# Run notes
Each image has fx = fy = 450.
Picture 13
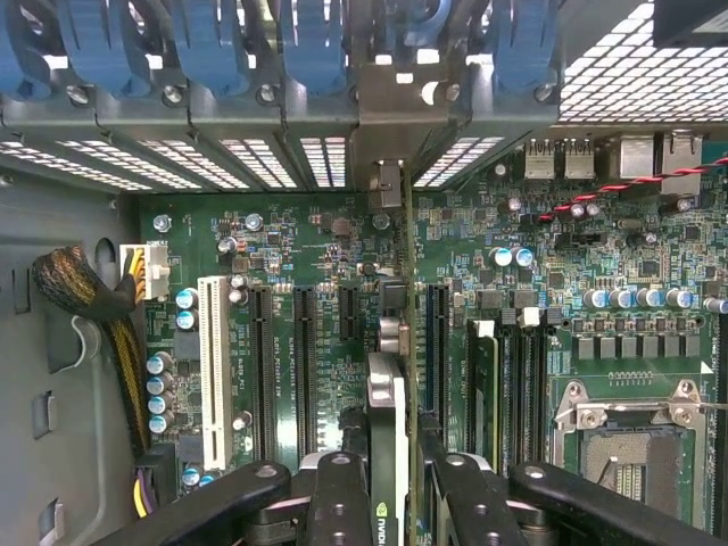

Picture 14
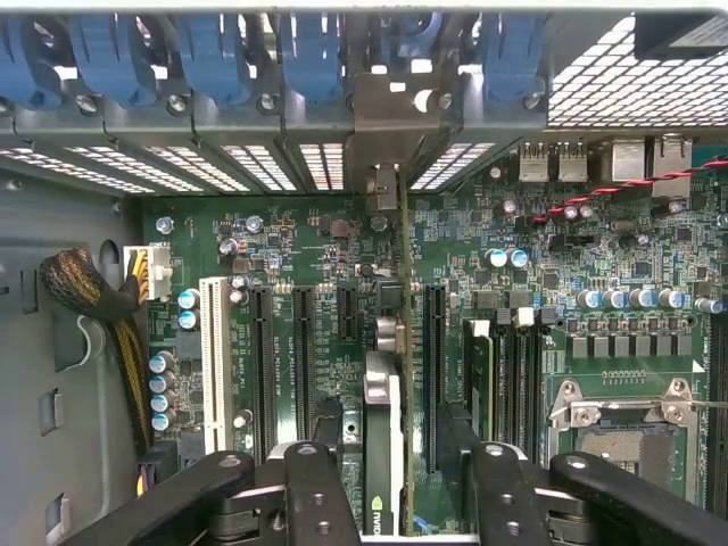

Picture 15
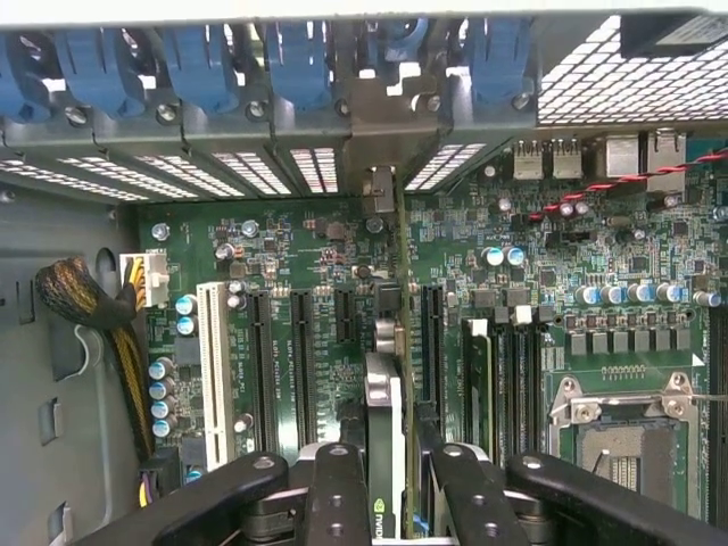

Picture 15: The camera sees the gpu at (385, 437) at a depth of 5.7 inches.
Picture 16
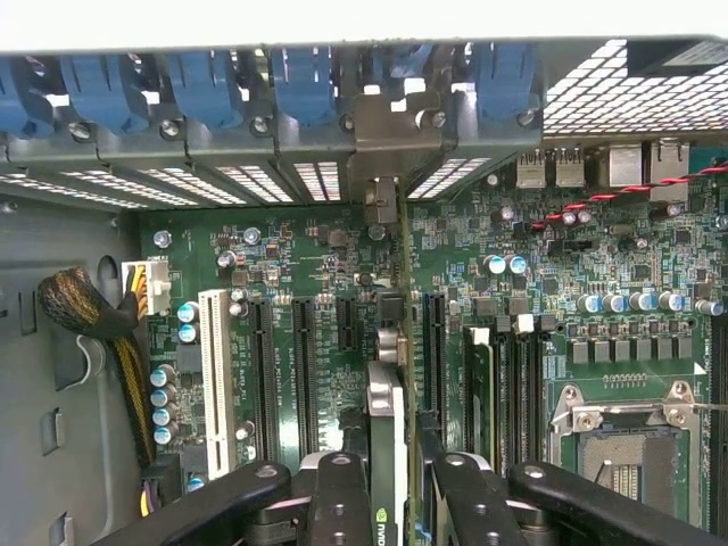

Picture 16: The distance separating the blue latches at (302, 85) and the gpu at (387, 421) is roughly 4.0 inches.
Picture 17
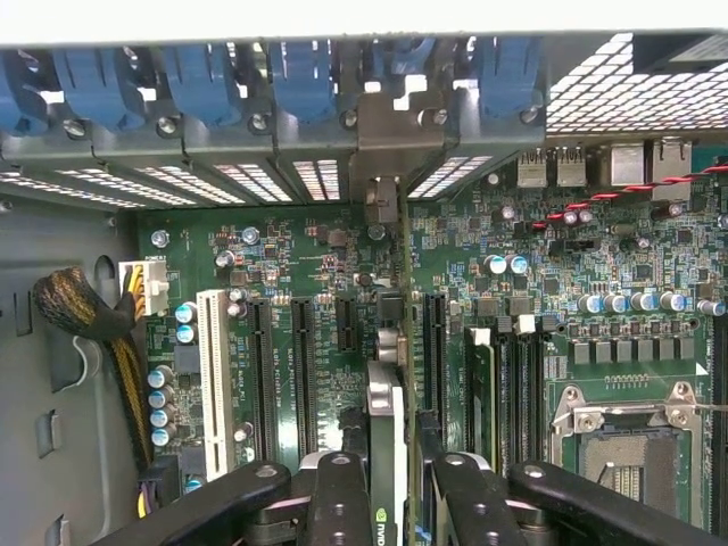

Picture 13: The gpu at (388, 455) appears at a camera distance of 5.2 inches.
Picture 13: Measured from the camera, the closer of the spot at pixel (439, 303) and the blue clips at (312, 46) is the blue clips at (312, 46).
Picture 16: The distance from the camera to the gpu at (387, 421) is 5.6 inches.
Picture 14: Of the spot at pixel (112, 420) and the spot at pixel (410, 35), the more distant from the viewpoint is the spot at pixel (112, 420).
